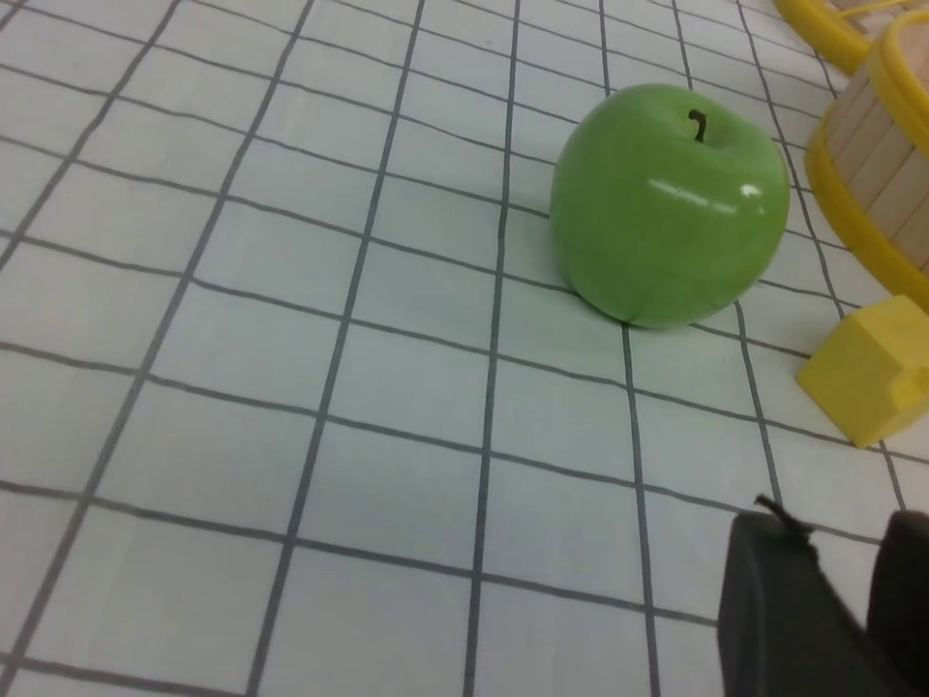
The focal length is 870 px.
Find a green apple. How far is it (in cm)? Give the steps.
Location: (669, 187)
Edge pixels: (602, 311), (724, 108)
Span in pixels = √((724 - 602)² + (311 - 108)²) = 237 px
Actual span ≈ 7.7 cm
Depth = focal length × actual span / span in pixels = 870 × 7.7 / 237 = 28.3 cm
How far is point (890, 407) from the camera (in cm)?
28.8
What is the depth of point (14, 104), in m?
0.289
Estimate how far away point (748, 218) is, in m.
0.269
